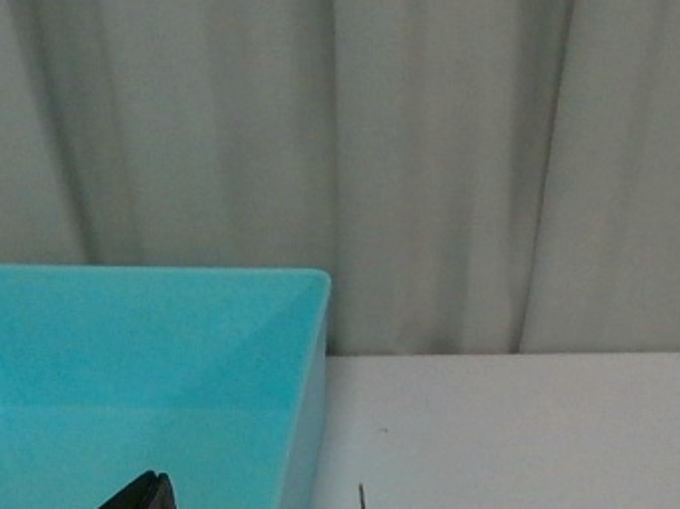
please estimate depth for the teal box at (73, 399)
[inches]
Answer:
The range from the camera to the teal box at (73, 399) is 20.3 inches.
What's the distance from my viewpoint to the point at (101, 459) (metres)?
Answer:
The range from the camera to the point at (101, 459) is 0.476 metres.
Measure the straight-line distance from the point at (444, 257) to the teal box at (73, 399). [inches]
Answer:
Between the point at (444, 257) and the teal box at (73, 399), the distance is 9.9 inches.
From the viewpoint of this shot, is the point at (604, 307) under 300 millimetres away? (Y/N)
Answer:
N
